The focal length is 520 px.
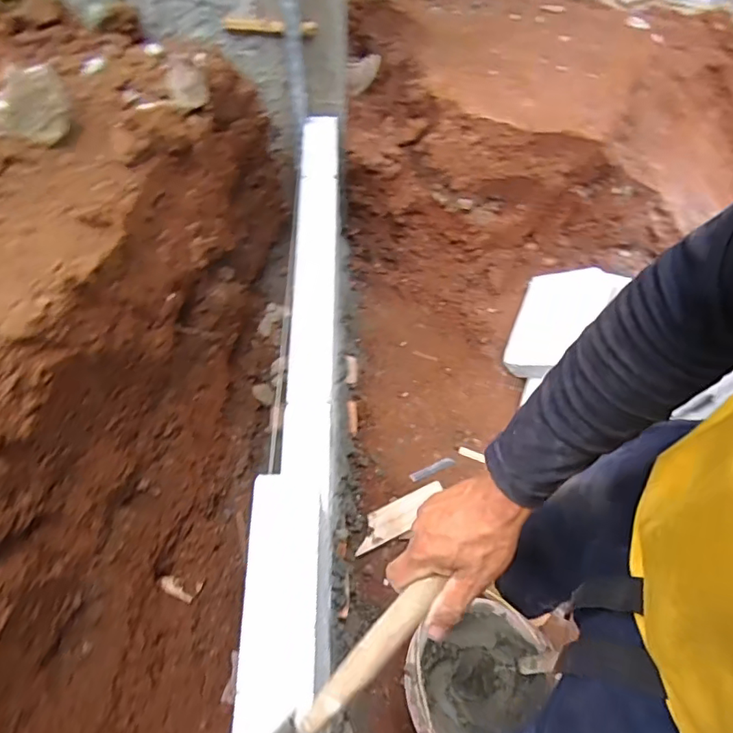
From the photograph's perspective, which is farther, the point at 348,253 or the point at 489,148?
the point at 348,253

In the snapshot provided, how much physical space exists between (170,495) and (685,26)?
2.172 m

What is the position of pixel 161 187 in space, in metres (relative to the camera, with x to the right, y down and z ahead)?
(-0.393, -0.343, 0.998)

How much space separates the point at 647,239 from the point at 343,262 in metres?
0.916

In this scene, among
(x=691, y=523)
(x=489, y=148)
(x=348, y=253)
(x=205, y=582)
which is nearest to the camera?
(x=691, y=523)

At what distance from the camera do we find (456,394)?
4.904ft

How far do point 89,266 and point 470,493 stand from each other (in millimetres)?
615

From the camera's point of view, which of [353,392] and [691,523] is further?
[353,392]

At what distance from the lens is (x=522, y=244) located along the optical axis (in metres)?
1.553

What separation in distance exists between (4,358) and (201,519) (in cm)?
54.1

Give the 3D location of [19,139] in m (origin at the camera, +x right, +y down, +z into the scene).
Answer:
(-0.577, -0.377, 0.863)

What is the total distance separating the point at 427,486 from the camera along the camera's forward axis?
131.7 cm

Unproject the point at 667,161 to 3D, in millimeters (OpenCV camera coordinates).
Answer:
(892, -606, 1556)

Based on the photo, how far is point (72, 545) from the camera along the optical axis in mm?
789

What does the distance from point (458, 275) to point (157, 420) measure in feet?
3.080

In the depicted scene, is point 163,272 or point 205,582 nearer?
point 163,272

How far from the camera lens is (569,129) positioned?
4.535ft

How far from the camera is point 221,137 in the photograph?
124.0 centimetres

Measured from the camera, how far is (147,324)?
882 mm

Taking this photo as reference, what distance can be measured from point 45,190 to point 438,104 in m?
0.988

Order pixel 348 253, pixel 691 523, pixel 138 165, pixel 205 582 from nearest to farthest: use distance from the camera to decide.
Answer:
pixel 691 523 → pixel 138 165 → pixel 205 582 → pixel 348 253

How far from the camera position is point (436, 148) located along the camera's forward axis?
4.627 feet

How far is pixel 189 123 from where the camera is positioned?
1.034m
